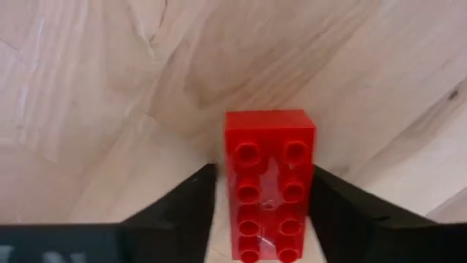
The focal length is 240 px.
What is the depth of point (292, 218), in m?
0.089
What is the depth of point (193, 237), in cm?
6.9
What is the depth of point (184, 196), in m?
0.070
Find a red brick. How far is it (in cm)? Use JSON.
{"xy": [269, 182], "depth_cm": 8.5}
